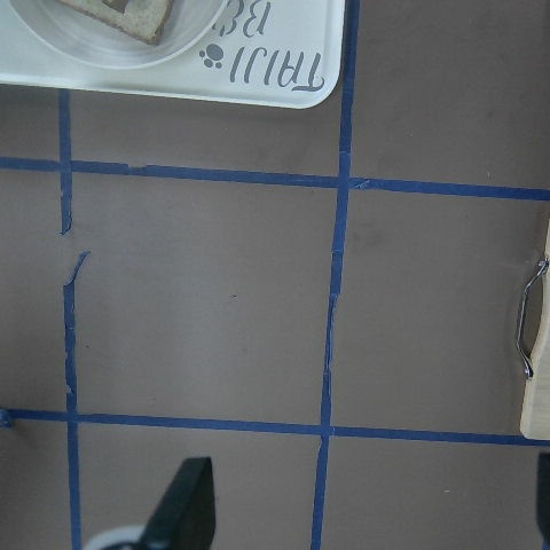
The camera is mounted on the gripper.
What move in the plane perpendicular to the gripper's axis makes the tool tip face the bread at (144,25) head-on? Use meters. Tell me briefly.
0.163m to the left and 0.227m up.
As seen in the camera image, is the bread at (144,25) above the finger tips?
Yes.
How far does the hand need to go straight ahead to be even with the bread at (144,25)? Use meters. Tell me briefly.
Estimated 0.293m.
